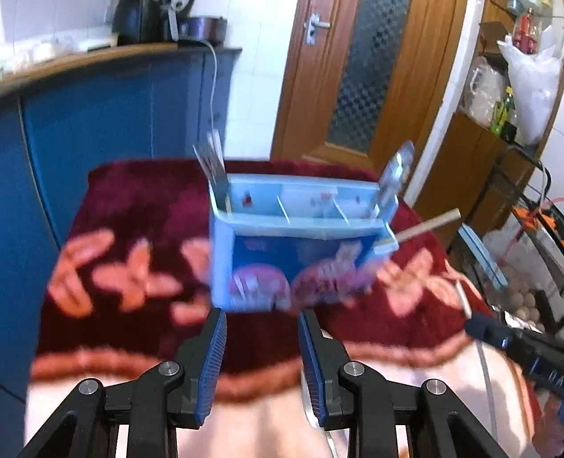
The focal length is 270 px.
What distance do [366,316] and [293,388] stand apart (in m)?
0.12

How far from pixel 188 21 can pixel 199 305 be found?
1.34 metres

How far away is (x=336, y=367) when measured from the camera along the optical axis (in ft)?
0.26

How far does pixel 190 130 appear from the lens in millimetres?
1094

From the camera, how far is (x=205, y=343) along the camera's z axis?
0.09 m

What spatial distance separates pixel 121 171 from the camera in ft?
1.36

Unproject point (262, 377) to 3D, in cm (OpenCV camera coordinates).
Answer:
(-1.5, 12.5, 20.7)

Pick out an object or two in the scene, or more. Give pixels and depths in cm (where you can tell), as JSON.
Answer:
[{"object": "light blue utensil box", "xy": [298, 248], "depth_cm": 20.7}, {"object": "wooden door", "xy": [360, 53], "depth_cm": 116.8}, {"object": "wire rack", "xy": [538, 217]}, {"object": "red patterned blanket", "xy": [129, 208], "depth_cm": 34.3}]

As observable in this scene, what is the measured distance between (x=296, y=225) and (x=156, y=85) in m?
0.82

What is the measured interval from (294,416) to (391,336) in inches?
5.46

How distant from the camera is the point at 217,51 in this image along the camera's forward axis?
106.1 centimetres

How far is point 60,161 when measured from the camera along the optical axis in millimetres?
456

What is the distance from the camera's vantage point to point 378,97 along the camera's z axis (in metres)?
1.30

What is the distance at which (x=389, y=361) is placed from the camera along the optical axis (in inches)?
9.40

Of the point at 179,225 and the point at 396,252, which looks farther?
the point at 396,252

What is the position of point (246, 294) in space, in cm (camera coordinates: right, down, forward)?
(-3.2, 5.9, 24.2)

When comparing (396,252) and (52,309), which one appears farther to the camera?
(396,252)
